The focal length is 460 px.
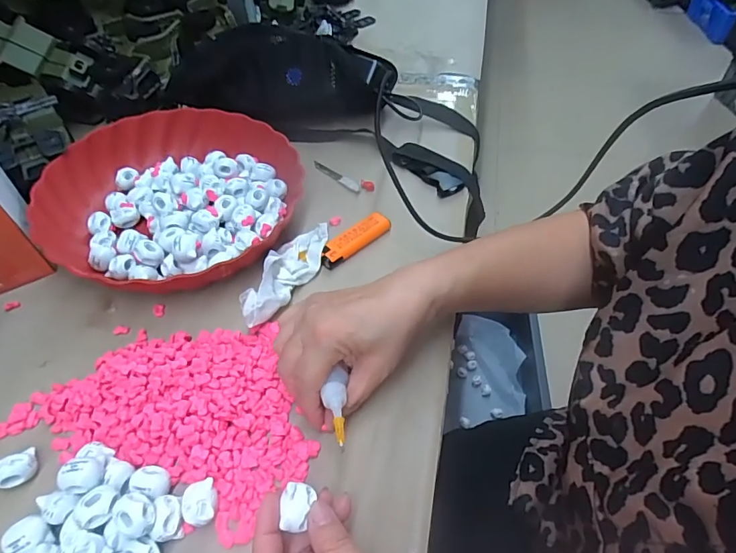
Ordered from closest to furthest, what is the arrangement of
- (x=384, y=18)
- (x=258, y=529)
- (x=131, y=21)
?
(x=258, y=529)
(x=131, y=21)
(x=384, y=18)

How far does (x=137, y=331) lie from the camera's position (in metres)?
0.401

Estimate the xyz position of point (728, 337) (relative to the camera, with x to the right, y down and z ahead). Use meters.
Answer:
(0.170, 0.029, 0.215)

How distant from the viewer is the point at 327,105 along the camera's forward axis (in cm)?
56.2

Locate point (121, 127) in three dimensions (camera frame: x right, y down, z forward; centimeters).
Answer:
(-27.2, -16.4, 50.5)

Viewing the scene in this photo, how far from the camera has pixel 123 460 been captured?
1.040ft

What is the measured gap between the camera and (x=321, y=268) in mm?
430

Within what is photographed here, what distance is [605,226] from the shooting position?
1.162ft

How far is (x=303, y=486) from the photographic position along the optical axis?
0.886ft

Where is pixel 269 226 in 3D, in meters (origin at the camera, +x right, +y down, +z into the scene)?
(-0.094, -0.047, 0.434)

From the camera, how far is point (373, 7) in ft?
2.885

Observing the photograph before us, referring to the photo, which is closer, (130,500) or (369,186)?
(130,500)

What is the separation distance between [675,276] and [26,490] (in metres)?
0.432

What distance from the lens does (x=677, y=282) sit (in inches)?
9.86

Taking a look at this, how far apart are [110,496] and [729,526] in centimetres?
32.3

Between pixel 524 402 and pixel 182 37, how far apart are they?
1005 mm

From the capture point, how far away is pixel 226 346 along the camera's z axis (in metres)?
0.376

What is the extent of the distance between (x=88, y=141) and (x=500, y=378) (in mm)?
987

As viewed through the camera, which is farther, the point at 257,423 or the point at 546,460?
the point at 546,460

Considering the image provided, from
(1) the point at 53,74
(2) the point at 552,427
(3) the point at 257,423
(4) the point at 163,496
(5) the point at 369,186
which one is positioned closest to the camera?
(4) the point at 163,496

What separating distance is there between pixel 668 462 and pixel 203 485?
267mm

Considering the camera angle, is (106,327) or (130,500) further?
(106,327)

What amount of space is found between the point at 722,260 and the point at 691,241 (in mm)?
17
